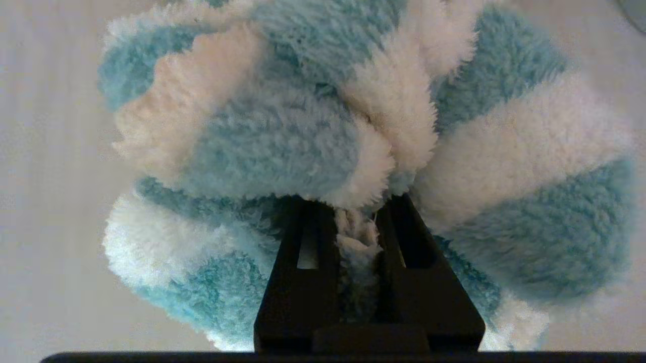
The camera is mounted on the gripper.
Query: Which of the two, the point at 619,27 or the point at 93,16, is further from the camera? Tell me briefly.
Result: the point at 619,27
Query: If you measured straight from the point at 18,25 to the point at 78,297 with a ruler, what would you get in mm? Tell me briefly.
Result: Roughly 121 mm.
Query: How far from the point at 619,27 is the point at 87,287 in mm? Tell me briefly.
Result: I'd say 357 mm.
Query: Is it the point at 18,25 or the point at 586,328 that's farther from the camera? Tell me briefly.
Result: The point at 586,328 sits farther back.
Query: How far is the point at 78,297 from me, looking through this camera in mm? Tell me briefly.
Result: 140 mm, roughly.
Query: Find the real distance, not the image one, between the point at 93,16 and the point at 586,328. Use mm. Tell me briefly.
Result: Somewhere around 327 mm.
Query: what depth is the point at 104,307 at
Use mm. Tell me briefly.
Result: Somewhere near 142 mm.
